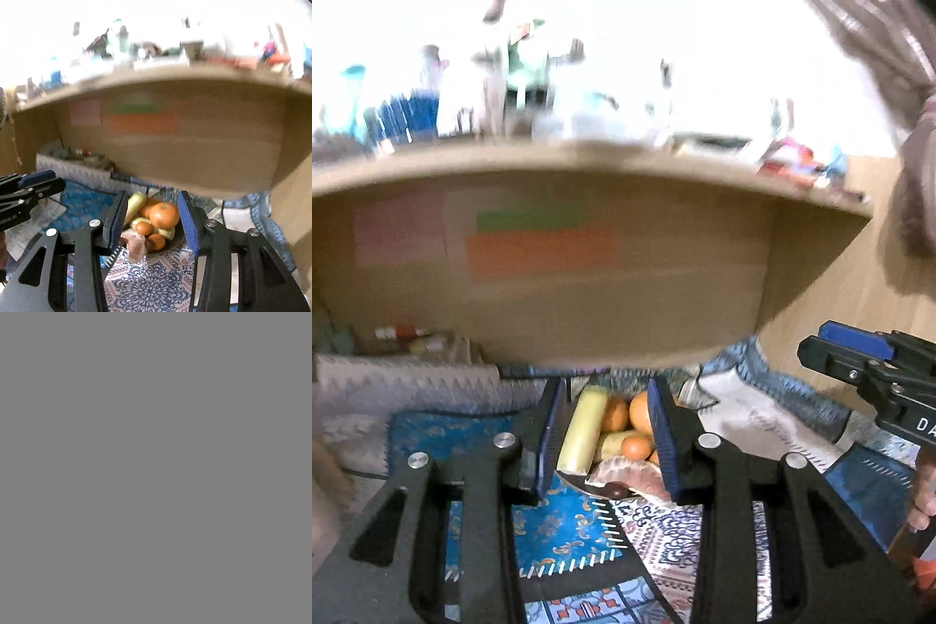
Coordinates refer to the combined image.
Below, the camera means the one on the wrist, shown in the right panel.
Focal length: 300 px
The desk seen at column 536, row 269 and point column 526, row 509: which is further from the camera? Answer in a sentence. Checking the desk seen at column 536, row 269 against point column 526, row 509, the farther from the camera turns out to be the desk seen at column 536, row 269.
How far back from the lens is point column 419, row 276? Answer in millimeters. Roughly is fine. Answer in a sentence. The distance between the lens and point column 419, row 276 is 328 mm.
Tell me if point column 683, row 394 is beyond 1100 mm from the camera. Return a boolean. false
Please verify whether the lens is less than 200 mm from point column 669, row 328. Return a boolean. false
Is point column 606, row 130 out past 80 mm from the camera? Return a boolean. true
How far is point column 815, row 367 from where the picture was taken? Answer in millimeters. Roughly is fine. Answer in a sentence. The range from the camera to point column 815, row 367 is 143 mm.
